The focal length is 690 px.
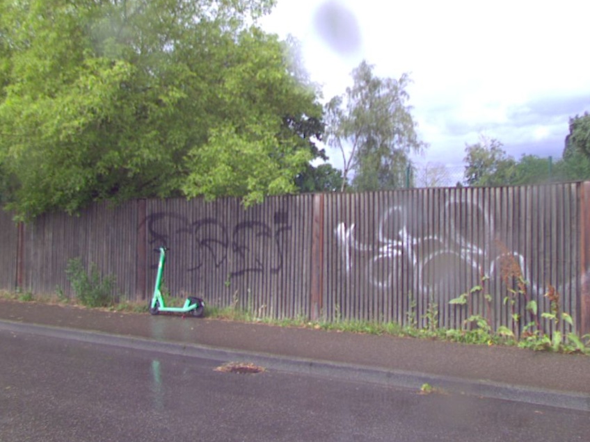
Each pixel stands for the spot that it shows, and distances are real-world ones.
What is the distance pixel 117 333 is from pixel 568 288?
27.0 feet

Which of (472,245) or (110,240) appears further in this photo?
(110,240)

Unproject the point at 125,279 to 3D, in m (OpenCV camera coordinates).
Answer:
(-3.29, 1.10, 13.35)

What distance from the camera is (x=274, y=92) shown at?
584 inches

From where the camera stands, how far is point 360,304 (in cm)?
1052

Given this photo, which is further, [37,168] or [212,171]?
[37,168]

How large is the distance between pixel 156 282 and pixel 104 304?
1.79 m

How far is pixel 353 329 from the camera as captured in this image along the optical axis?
10164 mm

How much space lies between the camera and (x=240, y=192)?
12.4m

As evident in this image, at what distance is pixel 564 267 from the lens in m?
8.86

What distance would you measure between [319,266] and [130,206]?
176 inches

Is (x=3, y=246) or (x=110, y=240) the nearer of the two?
(x=110, y=240)

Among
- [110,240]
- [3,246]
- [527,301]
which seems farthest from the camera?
[3,246]

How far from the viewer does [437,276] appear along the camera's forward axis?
983 centimetres

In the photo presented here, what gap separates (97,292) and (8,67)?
4528mm

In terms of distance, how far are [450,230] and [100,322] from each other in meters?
7.17

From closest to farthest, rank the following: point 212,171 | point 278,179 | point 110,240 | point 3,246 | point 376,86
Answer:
point 278,179
point 212,171
point 110,240
point 3,246
point 376,86

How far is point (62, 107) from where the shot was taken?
10.4 m

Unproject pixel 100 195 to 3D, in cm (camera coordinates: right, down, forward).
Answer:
(-380, -49, 1343)

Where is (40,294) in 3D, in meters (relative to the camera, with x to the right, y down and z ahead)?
(-5.52, 1.55, 14.88)

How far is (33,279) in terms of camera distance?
49.5ft

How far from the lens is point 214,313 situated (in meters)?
11.8

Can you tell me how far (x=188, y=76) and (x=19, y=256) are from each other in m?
6.49
